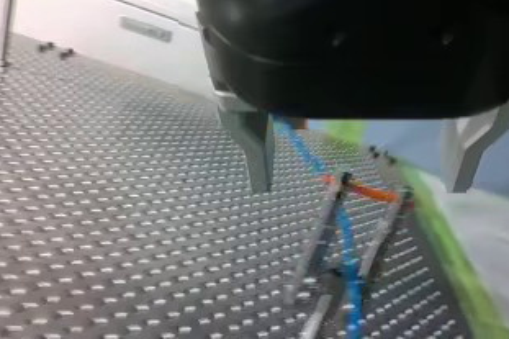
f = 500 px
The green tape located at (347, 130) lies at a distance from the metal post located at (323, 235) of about twenty-six inches.
